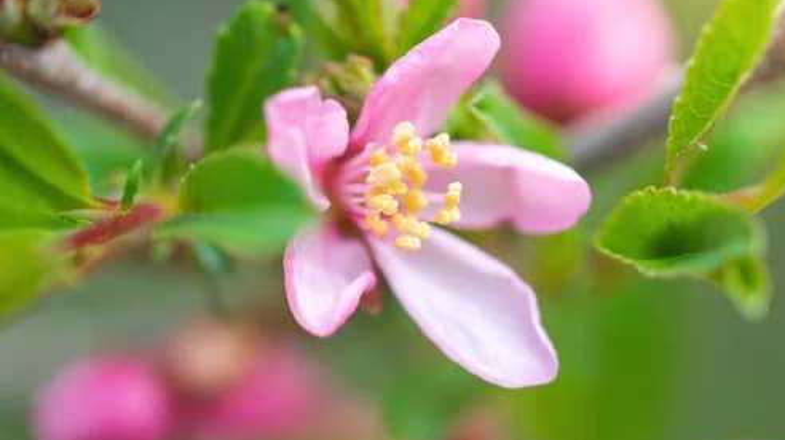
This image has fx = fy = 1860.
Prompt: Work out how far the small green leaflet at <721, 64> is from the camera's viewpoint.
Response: 12.0 cm.

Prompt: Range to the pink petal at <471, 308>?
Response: 12.6 cm.

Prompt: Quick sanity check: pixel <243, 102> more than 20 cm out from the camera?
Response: No.

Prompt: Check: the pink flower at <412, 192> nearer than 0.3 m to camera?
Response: Yes.

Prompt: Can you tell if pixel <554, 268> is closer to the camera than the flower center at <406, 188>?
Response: No.

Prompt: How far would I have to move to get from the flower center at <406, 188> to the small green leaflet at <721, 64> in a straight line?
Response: 2.4 cm.

